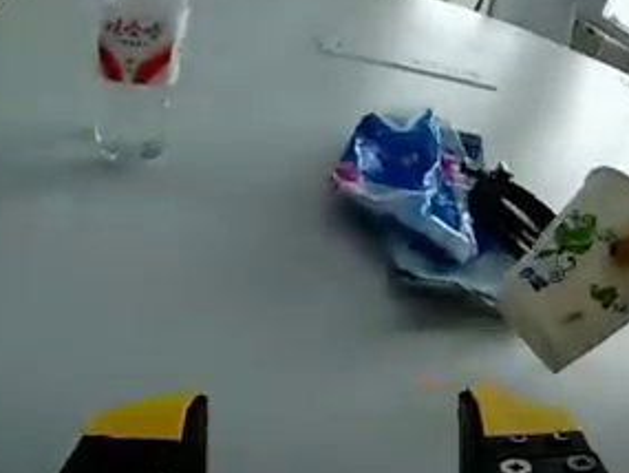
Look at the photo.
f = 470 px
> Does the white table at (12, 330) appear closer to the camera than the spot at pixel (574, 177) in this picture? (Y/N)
Y
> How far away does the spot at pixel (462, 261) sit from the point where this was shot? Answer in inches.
Roughly 11.6 in
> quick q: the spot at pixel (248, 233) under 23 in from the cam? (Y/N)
Y
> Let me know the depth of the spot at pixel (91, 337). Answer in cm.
Roughly 19.9 cm
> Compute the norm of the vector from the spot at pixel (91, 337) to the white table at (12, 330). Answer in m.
Roughly 0.041 m
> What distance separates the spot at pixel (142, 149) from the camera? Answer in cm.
Roughly 28.9 cm
